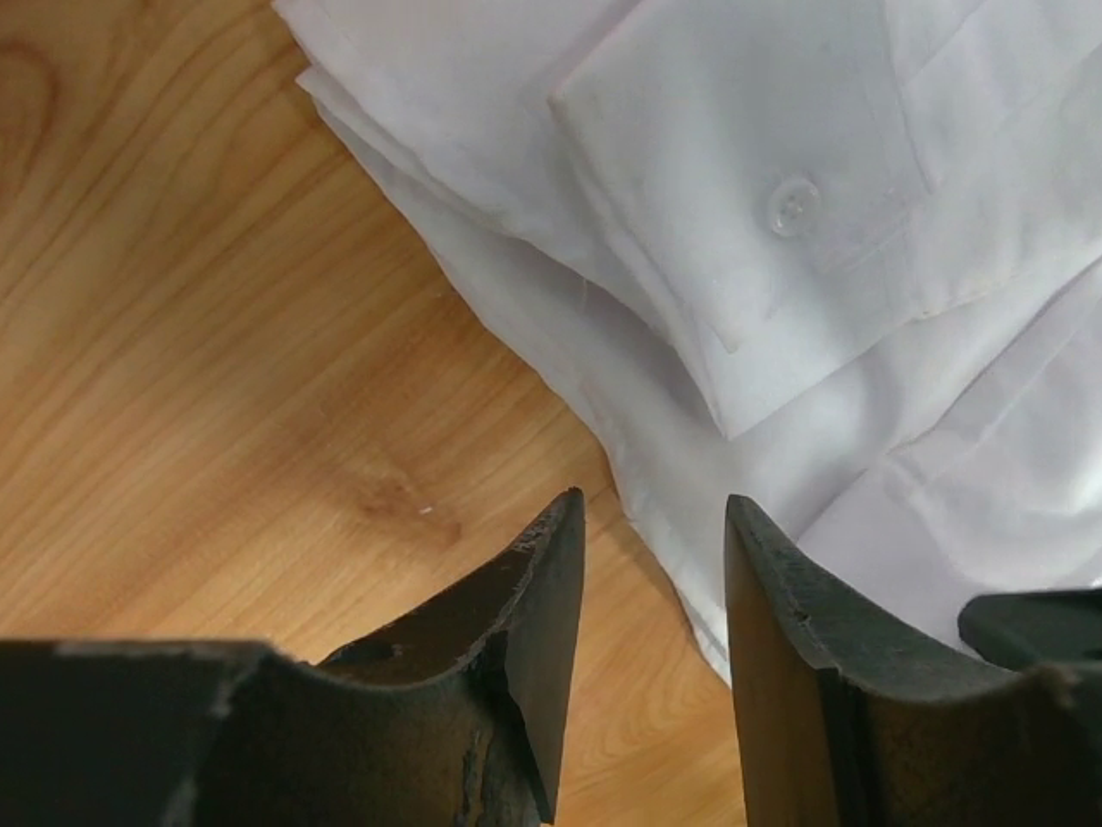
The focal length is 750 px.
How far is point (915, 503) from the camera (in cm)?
18.8
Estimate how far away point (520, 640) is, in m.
0.08
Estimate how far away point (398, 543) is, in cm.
17.3
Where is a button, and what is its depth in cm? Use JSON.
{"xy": [796, 197], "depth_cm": 13.7}
